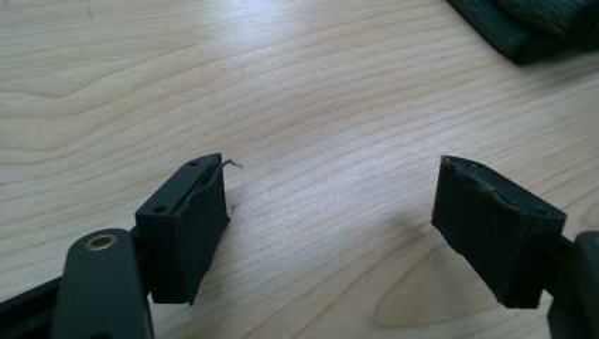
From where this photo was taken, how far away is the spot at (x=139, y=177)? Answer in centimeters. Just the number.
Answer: 11.2
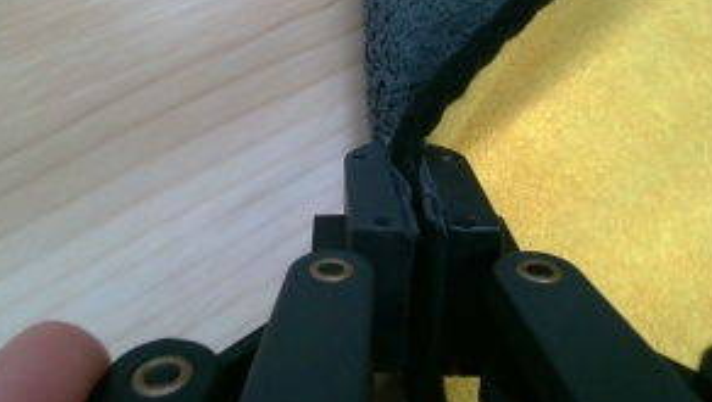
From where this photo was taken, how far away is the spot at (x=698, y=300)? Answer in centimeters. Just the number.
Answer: 10.9
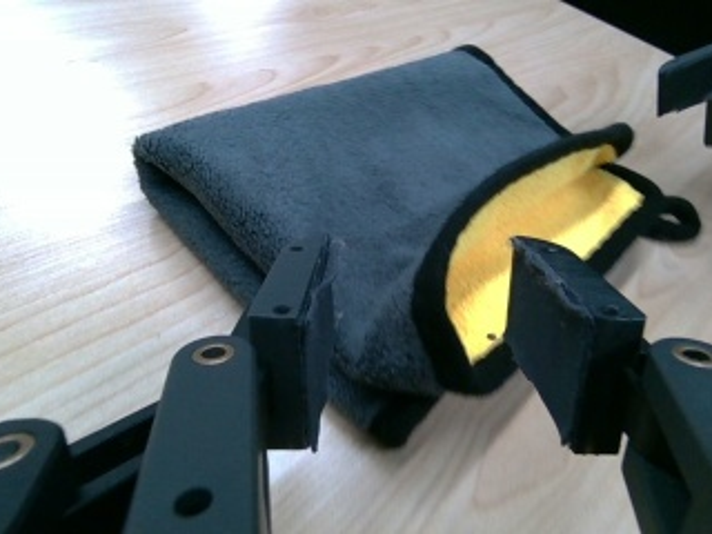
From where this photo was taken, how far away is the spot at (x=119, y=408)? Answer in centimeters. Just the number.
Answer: 13.6
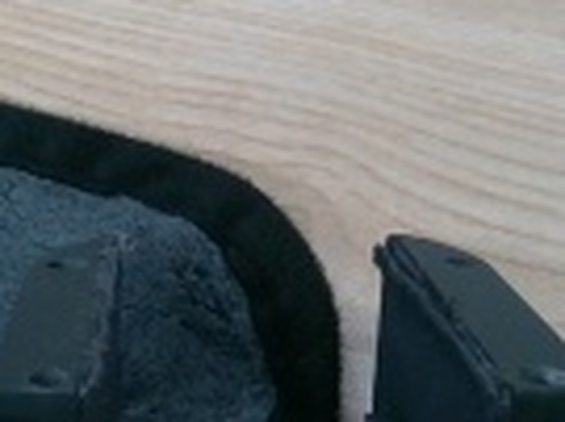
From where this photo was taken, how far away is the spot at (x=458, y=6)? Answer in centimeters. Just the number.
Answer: 14.5
